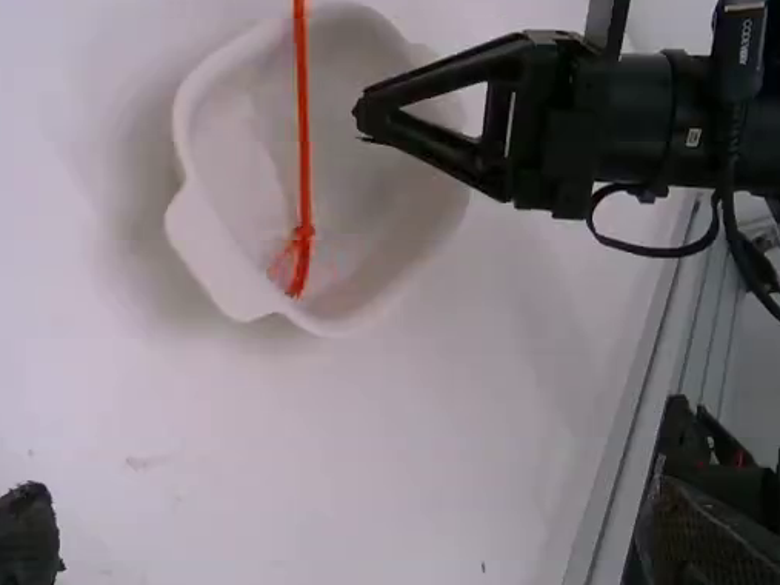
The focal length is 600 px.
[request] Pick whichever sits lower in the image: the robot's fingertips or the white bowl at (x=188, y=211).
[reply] The robot's fingertips
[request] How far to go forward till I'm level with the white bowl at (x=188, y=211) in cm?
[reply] 15.6 centimetres
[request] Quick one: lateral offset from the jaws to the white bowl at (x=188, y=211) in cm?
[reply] Left 6.3 centimetres
